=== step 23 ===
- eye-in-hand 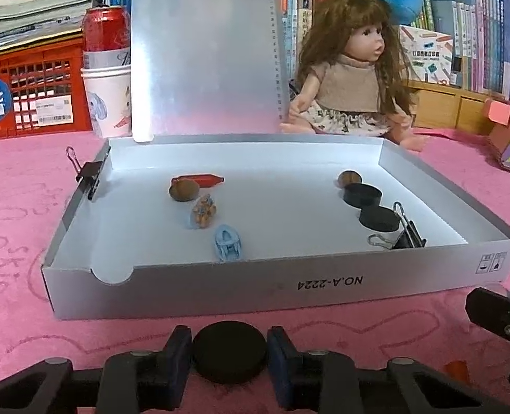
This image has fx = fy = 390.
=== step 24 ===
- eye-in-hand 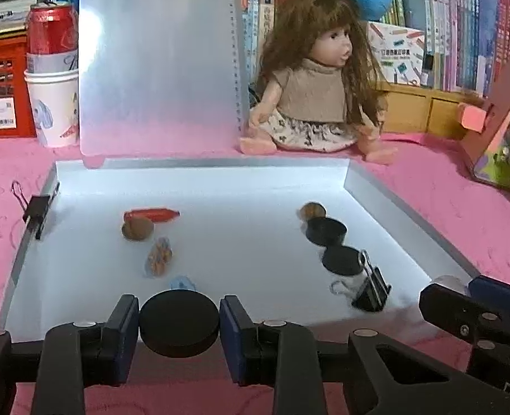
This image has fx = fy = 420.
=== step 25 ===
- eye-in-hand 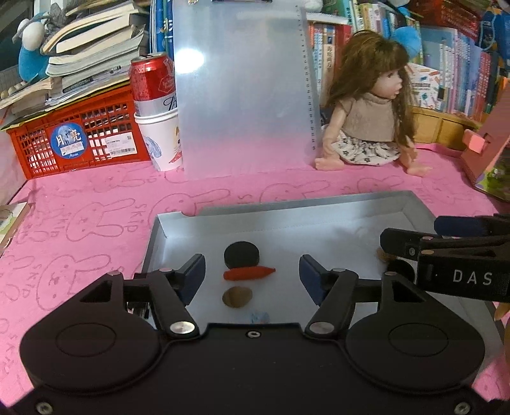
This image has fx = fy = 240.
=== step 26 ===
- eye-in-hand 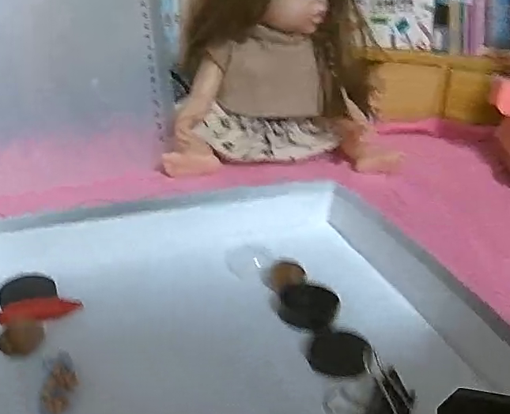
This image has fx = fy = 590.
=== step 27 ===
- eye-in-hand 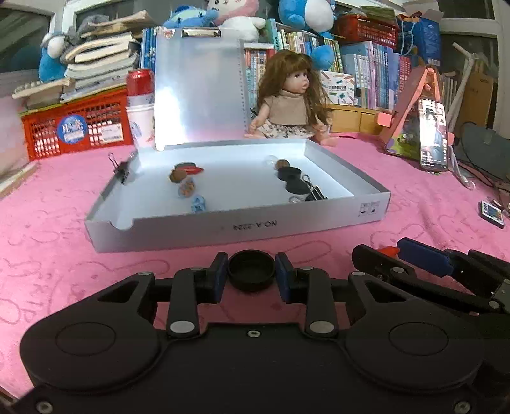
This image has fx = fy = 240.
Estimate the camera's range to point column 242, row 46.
52.2cm
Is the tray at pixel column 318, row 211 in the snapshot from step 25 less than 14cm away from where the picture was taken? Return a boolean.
false
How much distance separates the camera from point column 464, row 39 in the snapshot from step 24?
68.8cm
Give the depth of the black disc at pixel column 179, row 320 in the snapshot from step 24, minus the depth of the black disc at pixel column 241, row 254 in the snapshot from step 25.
-6.4cm
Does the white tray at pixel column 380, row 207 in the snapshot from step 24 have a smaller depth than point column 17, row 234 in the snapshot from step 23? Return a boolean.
false
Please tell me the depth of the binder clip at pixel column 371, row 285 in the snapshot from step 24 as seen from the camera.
27.6cm
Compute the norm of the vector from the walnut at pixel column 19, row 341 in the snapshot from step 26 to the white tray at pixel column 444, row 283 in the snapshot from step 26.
23.0cm
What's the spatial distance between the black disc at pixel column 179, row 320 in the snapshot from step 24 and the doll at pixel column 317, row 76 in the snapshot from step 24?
46.0cm
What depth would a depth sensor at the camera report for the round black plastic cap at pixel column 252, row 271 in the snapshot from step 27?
16.7cm
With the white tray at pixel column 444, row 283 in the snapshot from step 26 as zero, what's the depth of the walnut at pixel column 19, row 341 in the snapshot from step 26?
-5.6cm
